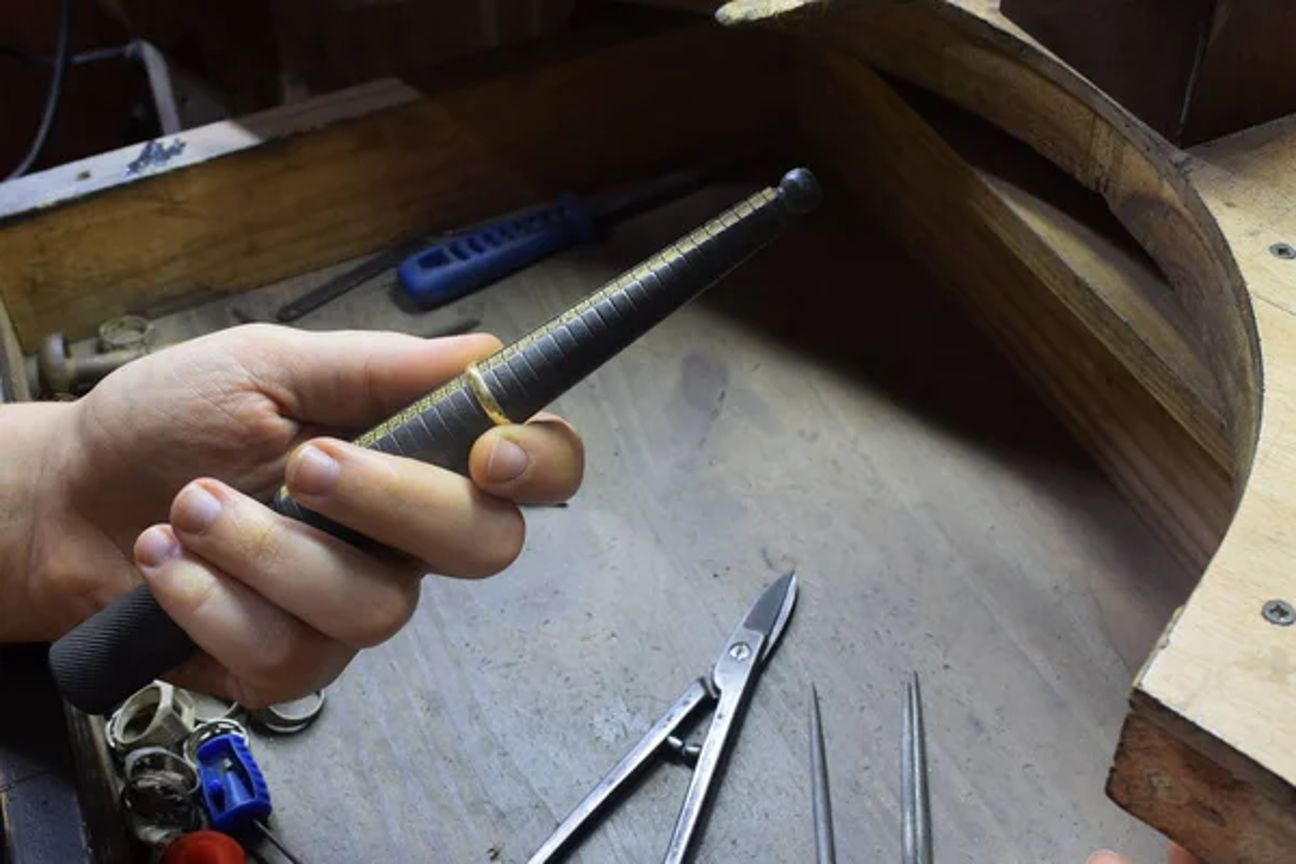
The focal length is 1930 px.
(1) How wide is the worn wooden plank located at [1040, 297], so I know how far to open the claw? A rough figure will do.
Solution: 6 cm
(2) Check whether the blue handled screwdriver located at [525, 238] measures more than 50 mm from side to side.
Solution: no
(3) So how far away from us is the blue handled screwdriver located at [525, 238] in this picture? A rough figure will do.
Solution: 87 cm
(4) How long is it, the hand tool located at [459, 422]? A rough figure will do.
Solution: 28 cm
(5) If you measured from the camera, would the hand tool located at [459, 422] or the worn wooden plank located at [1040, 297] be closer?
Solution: the hand tool
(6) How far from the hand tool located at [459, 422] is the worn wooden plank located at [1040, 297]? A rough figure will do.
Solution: 31 cm
